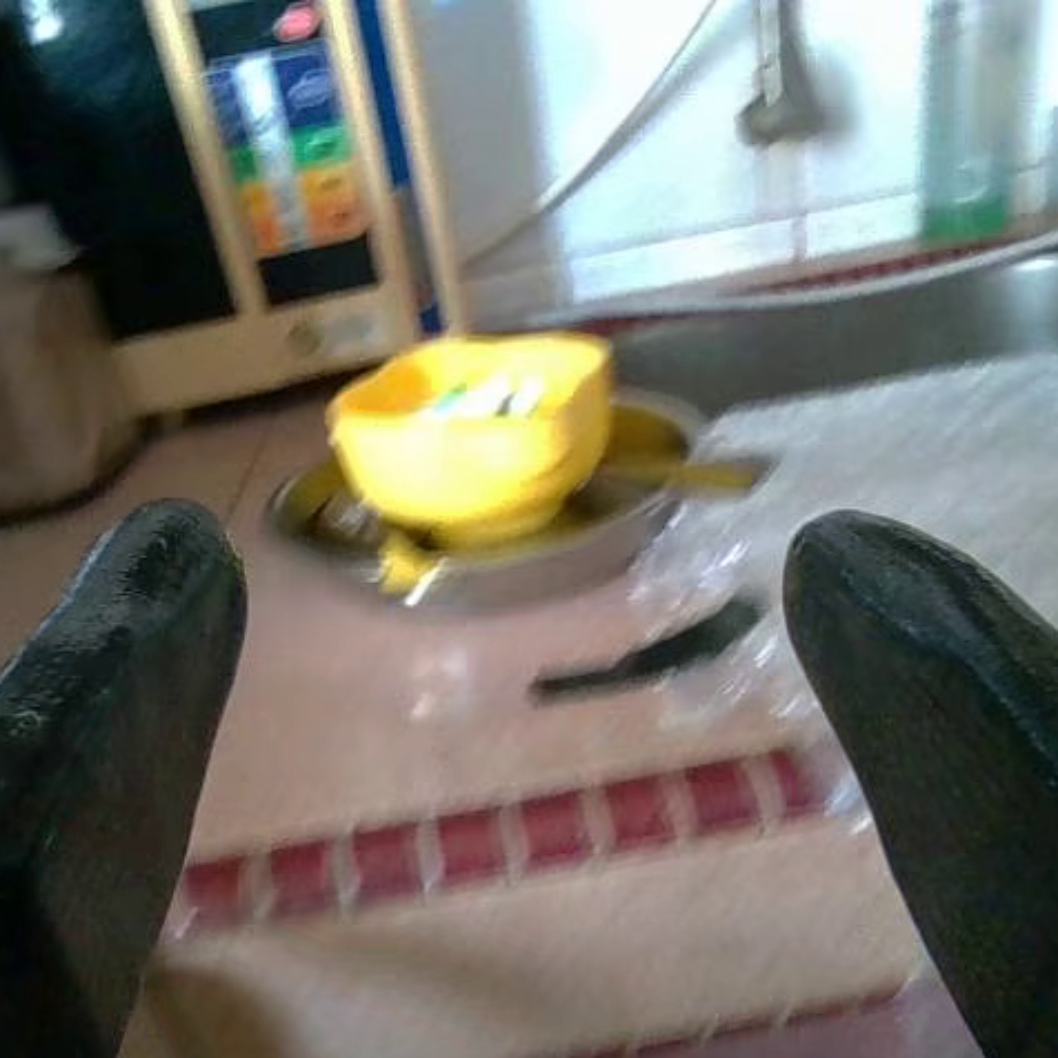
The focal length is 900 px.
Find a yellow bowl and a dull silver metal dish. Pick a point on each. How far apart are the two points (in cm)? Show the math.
Yellow bowl: pixel (483, 478), depth ≈ 30.6 cm
Dull silver metal dish: pixel (523, 576), depth ≈ 29.0 cm
Difference in the image plane ≈ 3.5 cm
Depth difference = 30.6 - 29.0 = 1.6 cm
Distance = √(difference in the image plane² + depth difference²) = √(3.5² + 1.6²) = 3.8 cm
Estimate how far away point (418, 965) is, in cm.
22.5
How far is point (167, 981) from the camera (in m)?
0.221
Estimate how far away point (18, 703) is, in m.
0.064
